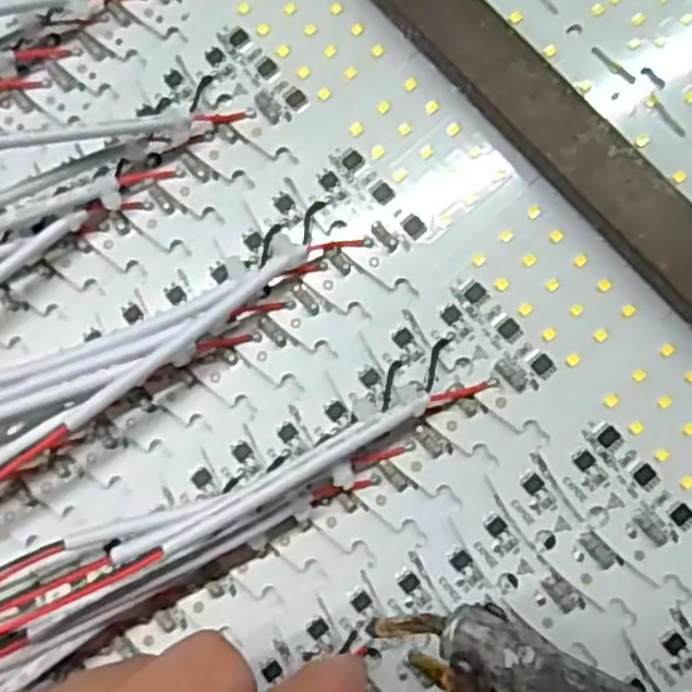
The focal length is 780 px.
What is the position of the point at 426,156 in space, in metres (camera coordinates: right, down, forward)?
(0.022, -0.053, 0.215)

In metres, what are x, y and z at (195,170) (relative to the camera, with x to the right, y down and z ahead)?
(-0.043, -0.050, 0.220)

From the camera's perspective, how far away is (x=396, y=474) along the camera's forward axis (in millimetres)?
208

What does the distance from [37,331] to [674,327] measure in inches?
6.92

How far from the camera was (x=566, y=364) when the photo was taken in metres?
0.205

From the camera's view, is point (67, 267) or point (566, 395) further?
point (67, 267)

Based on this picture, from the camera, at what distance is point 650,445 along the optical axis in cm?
20.1

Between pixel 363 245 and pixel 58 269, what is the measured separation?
0.291 feet

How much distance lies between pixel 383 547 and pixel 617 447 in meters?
0.066

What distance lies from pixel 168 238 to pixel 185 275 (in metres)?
0.012

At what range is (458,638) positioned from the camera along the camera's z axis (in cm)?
17.0

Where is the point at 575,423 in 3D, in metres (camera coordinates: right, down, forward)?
(0.059, 0.020, 0.204)

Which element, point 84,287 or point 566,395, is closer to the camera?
point 566,395

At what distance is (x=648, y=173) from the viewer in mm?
200

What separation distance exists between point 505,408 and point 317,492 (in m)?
0.054

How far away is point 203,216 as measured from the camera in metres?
0.221

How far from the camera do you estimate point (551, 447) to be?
20.3cm

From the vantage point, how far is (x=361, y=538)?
21.0 cm

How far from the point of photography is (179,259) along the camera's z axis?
22.2cm

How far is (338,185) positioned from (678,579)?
0.133m
